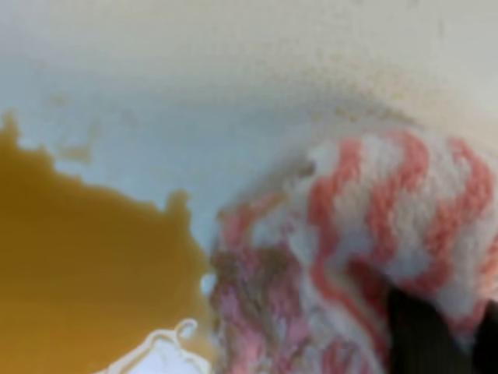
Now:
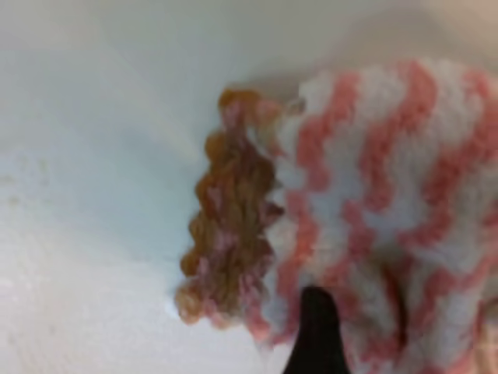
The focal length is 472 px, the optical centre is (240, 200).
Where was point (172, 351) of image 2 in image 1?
out of view
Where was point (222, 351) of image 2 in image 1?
out of view
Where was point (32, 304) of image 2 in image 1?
out of view
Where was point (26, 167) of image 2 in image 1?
out of view
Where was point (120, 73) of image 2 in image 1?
out of view
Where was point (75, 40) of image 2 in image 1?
out of view
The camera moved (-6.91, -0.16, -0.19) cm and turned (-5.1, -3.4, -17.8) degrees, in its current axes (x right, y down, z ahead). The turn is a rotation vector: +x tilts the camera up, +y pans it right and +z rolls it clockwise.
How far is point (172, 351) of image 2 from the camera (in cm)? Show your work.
Match in image 1: out of view, so can't triangulate
Estimated depth ≈ 14.7 cm
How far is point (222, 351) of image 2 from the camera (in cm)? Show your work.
Match in image 1: out of view, so can't triangulate
Estimated depth ≈ 14.8 cm
